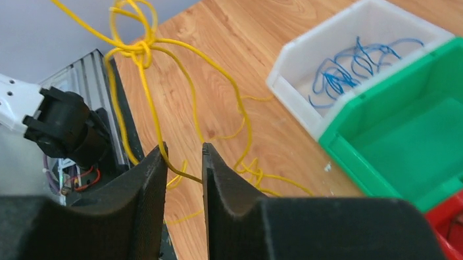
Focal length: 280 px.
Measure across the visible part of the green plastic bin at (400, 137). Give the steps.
True span: about 12.5 cm
Opposite edges: (388, 78), (458, 190)
Span in the image = sqrt((458 - 388)^2 + (190 - 78)^2) = 132 px
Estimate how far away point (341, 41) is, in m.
0.412
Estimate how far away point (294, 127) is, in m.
0.402
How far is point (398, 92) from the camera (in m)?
0.321
